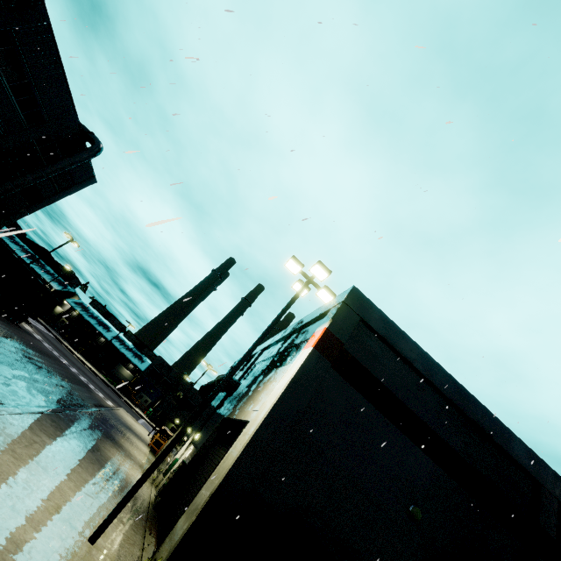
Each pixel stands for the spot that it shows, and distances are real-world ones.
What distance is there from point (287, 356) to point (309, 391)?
4.57 m

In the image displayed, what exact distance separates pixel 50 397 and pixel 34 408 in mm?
5412

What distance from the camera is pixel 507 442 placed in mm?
11664

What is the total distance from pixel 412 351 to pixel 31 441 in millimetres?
13574

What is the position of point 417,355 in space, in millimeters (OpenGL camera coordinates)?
(5746, -3139, -11750)

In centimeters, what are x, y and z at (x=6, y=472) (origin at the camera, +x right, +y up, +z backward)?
(-615, -430, -629)

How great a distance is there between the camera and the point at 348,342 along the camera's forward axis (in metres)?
11.1

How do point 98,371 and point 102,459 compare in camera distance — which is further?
point 98,371

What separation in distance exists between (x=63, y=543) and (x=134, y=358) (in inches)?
2669

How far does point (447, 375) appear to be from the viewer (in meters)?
11.9

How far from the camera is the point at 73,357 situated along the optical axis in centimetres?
4425

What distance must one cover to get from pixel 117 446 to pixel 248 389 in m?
8.77

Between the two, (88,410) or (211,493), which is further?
(88,410)

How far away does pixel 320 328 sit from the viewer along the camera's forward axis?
37.0 feet

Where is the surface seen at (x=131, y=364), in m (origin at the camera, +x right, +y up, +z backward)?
(-36.12, -20.35, -68.19)

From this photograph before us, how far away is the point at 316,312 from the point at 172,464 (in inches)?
466

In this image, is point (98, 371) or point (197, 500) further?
point (98, 371)

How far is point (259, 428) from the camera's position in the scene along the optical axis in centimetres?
853

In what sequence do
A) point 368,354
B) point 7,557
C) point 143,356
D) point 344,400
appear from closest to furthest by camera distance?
point 7,557 < point 344,400 < point 368,354 < point 143,356

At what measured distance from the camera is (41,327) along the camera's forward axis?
148 ft

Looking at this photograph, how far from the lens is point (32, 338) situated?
91.7ft

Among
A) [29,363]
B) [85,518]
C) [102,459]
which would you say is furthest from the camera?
[29,363]

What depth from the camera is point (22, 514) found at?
556 centimetres
